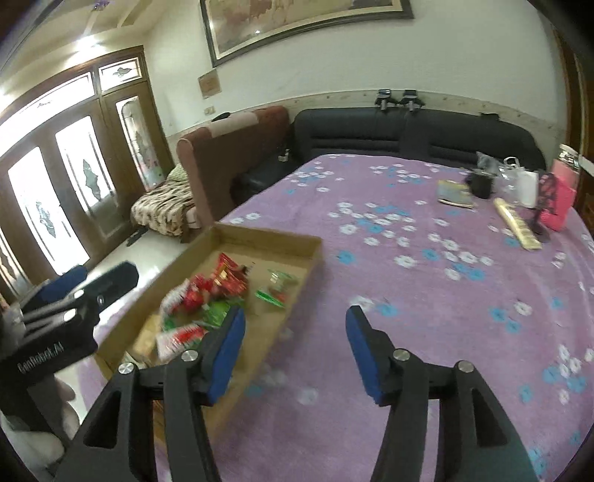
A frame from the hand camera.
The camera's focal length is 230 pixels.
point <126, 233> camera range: 238.0 centimetres
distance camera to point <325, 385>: 18.6 centimetres
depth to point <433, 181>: 46.3 centimetres
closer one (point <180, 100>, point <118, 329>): point <118, 329>
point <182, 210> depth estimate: 155.5 centimetres
